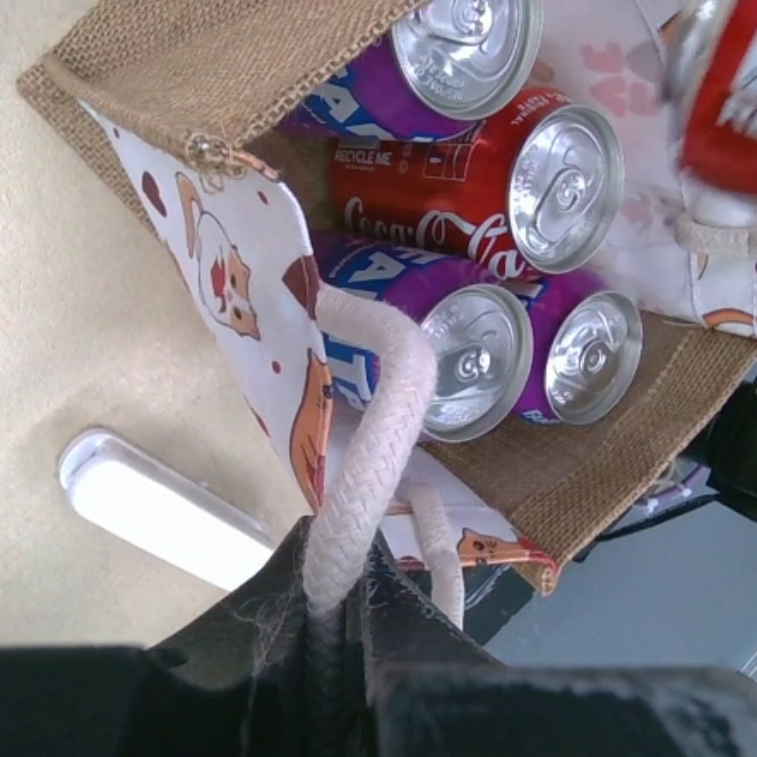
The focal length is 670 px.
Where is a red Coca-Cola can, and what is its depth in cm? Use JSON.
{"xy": [516, 196], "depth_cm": 21.1}
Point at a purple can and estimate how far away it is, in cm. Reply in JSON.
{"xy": [453, 64], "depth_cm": 18.2}
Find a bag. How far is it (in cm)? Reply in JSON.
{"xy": [223, 189], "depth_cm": 14.4}
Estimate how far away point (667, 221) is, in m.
0.249
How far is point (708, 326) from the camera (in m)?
0.261
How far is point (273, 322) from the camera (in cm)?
16.0
